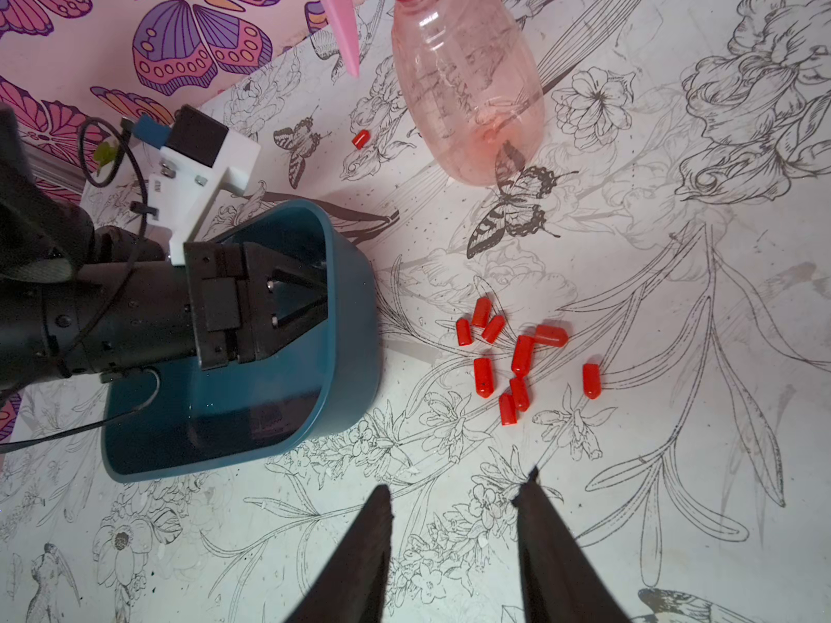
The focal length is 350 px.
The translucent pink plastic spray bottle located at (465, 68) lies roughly 0.194 m from the fingertips.
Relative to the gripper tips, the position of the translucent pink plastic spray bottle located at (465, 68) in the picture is higher.
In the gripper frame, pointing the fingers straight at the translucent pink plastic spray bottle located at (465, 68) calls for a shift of 0.004 m right and 0.110 m up.
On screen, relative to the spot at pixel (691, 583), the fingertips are higher.
